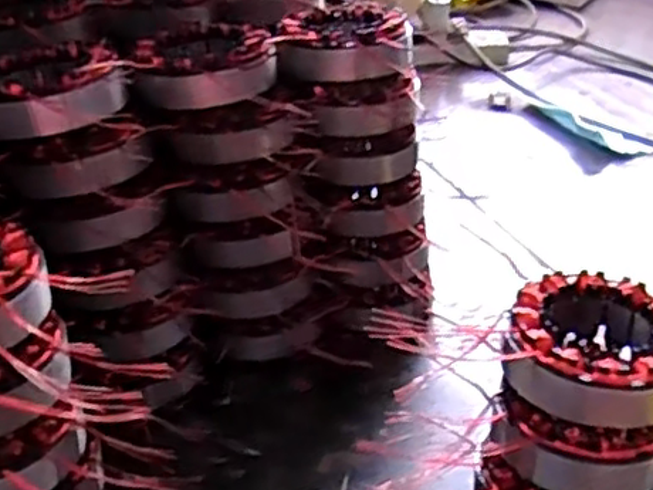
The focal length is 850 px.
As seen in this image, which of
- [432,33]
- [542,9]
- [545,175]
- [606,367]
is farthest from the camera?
[542,9]

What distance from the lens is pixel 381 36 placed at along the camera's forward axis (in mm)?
540

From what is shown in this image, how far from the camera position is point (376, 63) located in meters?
0.529

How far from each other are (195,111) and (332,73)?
0.090 metres

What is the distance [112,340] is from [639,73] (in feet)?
2.808

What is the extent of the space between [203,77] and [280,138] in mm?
59

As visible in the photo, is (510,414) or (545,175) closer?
(510,414)

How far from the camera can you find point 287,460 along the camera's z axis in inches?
20.97

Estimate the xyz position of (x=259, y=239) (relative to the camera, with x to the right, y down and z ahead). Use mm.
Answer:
(-44, -4, 558)

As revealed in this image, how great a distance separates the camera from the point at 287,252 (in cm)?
56.3

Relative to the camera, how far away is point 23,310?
1.245 ft

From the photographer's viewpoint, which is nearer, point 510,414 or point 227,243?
point 510,414

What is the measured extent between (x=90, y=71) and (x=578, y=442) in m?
0.323

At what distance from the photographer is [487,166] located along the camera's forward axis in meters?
0.931

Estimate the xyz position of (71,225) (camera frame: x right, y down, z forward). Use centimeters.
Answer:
(-14.7, -1.2, 50.3)

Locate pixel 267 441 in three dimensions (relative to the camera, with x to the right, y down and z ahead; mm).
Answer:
(-37, 124, 548)

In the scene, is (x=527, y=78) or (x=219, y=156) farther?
(x=527, y=78)

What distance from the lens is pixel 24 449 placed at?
0.395 meters

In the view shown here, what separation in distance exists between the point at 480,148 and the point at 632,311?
55.9 centimetres

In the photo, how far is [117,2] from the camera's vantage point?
597 mm

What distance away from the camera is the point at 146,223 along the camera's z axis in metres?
0.520

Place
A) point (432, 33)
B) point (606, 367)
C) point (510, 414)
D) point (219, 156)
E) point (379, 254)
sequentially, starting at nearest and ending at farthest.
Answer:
point (606, 367), point (510, 414), point (219, 156), point (379, 254), point (432, 33)

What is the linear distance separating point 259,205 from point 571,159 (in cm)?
49.8
